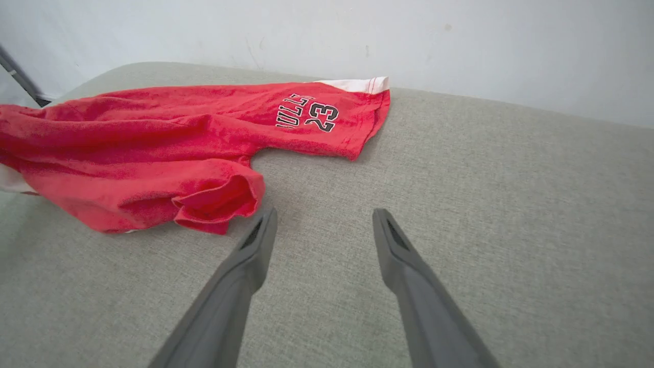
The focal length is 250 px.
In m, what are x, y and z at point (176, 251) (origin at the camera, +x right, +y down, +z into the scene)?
(-0.108, 0.050, 0.184)

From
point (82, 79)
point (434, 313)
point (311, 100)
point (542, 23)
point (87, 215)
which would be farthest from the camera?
point (82, 79)

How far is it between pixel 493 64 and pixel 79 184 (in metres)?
0.531

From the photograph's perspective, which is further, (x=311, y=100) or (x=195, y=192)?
(x=311, y=100)

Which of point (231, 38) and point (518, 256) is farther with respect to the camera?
point (231, 38)

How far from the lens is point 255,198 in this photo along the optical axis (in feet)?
0.531

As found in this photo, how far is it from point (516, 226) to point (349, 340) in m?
0.142

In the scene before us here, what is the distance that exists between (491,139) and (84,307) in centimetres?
36.5

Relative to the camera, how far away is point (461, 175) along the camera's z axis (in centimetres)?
21.3

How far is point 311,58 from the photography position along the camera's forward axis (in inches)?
19.91

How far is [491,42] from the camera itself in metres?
0.364

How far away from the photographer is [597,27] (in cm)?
29.9

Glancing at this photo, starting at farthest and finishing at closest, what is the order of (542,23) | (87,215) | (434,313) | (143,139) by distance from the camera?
(542,23), (143,139), (87,215), (434,313)

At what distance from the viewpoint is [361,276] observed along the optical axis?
162mm

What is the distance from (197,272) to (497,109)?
1.138ft

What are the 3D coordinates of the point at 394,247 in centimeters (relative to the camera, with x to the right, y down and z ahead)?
(2.4, 2.2, 8.5)

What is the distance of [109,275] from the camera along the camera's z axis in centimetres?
17.9

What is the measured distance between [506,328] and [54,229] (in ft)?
1.134

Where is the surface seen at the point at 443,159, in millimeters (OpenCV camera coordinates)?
(109, -21, 228)

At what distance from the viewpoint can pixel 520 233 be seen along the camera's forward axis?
0.173 m

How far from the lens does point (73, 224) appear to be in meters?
0.210

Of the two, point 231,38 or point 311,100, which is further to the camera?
point 231,38

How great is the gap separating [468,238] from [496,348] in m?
0.067
